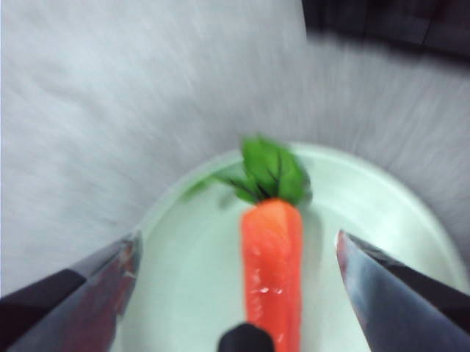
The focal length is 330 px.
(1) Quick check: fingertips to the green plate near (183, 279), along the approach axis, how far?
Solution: 7 cm
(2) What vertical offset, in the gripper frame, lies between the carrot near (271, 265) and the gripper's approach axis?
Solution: 4 cm down
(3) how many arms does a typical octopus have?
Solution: eight
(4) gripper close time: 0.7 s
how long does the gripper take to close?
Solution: 0.7 s
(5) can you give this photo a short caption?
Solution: toy carrot on a pale plate
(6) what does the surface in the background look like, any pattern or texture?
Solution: it's a blurry, mottled grey with lighter patches here and there.
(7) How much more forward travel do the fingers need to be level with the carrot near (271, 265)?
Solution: 4 cm
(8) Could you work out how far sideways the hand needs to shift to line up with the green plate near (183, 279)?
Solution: 4 cm to the left
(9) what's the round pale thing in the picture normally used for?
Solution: it's a plate, normally used for serving or holding food.
